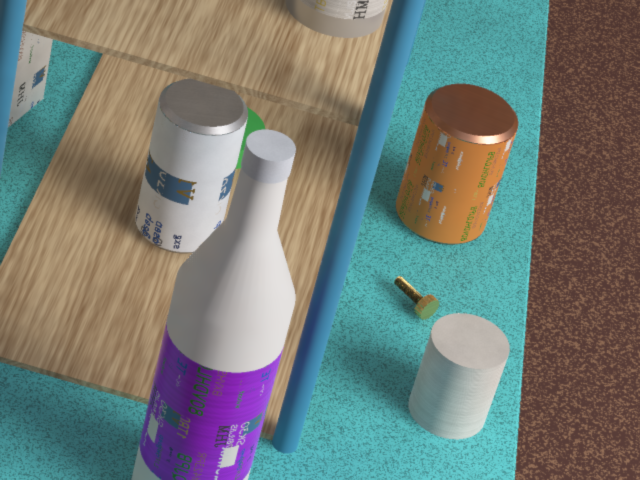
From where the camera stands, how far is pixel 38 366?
159.1 cm

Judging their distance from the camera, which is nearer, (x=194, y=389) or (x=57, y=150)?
(x=194, y=389)

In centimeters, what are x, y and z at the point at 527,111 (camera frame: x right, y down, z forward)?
(17.9, -11.1, 196.0)

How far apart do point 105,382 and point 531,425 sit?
1152mm

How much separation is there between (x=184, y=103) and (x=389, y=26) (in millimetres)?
328

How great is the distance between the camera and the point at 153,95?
185.8 cm

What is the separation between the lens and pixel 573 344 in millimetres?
2795

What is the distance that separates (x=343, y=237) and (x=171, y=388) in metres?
0.146

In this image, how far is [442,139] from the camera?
68.30 inches

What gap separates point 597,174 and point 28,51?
1.445 meters

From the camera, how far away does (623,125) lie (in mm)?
3177

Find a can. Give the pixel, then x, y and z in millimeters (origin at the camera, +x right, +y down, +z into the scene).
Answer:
(190, 164), at (-94, -55, 1655)

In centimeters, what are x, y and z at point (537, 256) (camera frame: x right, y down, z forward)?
(27.9, 2.1, 291.3)

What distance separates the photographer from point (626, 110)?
3.207 metres

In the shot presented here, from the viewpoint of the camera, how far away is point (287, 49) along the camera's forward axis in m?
1.453

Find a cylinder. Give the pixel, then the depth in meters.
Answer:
(458, 375), 1.591 meters

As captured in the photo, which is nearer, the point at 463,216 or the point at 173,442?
the point at 173,442

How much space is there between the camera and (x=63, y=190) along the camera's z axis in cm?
174.3

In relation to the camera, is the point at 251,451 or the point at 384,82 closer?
the point at 384,82
